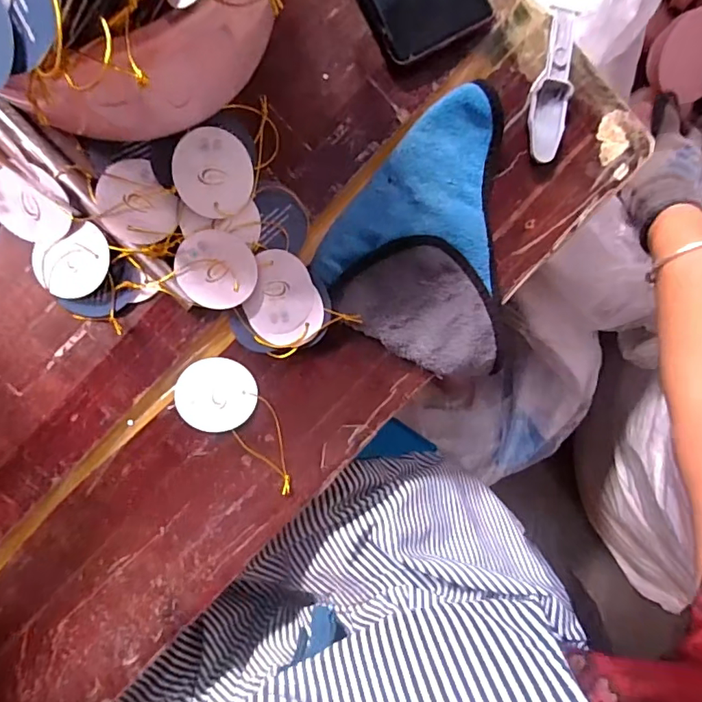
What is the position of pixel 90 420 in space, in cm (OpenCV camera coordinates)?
(-17.5, 4.7, 34.4)

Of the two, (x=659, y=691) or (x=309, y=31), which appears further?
(x=309, y=31)

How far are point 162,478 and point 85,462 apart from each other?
0.169 ft

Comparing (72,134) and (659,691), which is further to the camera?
(72,134)

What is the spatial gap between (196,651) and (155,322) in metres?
0.289

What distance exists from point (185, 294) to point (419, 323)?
15.6 cm

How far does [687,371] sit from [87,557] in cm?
43.6

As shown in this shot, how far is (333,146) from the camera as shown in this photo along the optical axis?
0.347m

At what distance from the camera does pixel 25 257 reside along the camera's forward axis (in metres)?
0.336

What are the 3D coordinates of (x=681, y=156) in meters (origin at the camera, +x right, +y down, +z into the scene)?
(0.304, -0.178, 0.470)

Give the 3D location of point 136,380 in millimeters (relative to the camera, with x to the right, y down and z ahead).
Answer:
(-145, 21, 346)

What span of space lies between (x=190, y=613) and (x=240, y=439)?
13.2cm

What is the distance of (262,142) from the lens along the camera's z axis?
1.121 feet

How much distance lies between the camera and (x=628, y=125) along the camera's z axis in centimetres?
36.6

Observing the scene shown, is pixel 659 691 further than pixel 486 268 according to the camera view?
No

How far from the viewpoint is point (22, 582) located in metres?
0.347

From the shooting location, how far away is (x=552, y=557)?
108.9 centimetres

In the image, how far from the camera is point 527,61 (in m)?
0.359

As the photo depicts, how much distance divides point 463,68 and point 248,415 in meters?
0.281

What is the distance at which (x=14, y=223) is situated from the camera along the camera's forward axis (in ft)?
1.080

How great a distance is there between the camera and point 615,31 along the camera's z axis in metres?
0.393
